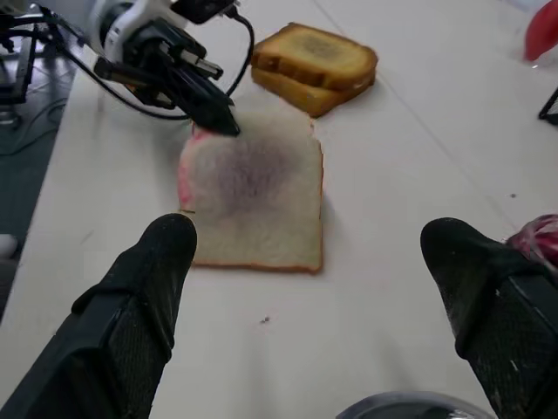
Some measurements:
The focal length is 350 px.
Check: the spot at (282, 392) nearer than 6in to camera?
No.
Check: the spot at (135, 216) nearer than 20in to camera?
Yes.
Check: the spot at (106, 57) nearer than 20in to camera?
Yes.
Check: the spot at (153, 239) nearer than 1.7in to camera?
No.
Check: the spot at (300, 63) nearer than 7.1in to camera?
No.
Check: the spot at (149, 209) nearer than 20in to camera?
Yes.
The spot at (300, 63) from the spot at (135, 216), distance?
Approximately 10in.
